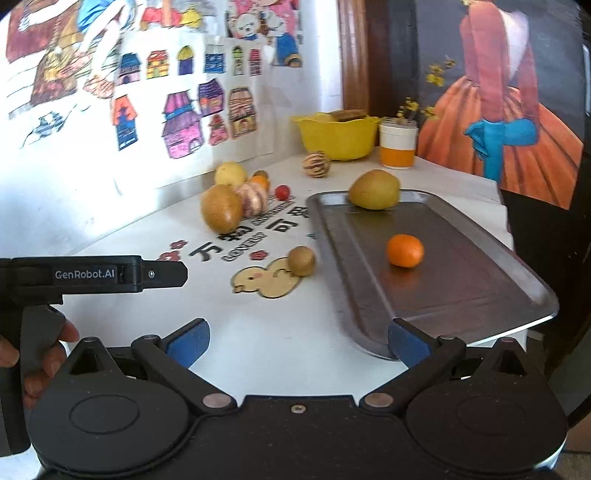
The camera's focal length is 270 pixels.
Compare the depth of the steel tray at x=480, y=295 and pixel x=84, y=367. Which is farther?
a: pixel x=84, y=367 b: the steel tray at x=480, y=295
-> b
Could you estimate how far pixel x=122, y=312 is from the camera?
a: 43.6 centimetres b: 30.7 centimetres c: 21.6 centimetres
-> c
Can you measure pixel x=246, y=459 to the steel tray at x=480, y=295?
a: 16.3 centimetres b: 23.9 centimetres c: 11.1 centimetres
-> b
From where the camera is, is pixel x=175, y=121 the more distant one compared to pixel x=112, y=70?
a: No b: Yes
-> b
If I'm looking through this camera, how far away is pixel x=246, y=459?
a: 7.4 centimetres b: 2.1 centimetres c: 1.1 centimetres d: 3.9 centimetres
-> d
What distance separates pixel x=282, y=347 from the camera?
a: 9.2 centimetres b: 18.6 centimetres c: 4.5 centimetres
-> b
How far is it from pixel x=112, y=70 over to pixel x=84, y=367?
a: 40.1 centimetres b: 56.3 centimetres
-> a
